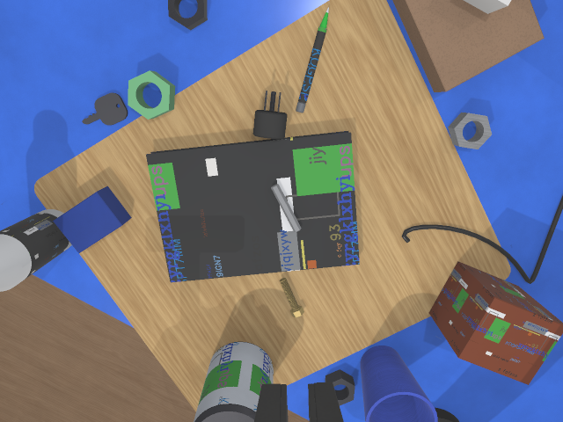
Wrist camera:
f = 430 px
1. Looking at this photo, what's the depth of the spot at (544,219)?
45.0 cm
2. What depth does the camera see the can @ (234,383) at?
41.6 cm
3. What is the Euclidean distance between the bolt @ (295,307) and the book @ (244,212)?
12.2 cm
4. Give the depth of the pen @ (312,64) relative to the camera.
40.4 cm
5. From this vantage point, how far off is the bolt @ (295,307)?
46.9 cm
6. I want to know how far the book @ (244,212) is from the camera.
43.3 cm
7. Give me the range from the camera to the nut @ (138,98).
40.7 cm
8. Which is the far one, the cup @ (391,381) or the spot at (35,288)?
the spot at (35,288)
